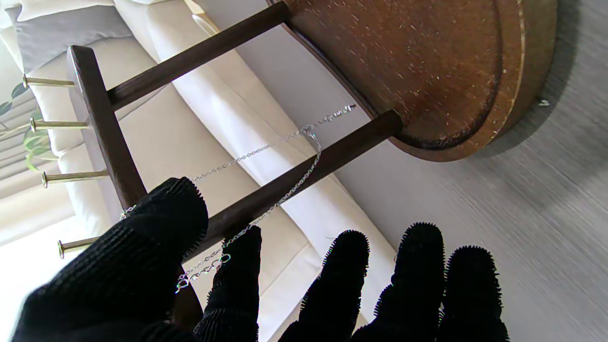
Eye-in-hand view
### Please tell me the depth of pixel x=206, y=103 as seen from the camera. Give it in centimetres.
Measured from the camera, pixel x=206, y=103 is 47.8 cm away.

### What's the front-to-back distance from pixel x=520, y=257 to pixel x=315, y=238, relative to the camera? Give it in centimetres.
In this image, pixel x=315, y=238 is behind pixel x=520, y=257 by roughly 17.6 cm.

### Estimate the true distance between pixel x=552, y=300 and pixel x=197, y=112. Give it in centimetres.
The real-world distance between pixel x=552, y=300 and pixel x=197, y=112 is approximately 46.5 cm.

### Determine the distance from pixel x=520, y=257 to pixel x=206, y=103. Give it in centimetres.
distance from pixel x=520, y=257 to pixel x=206, y=103 is roughly 44.4 cm

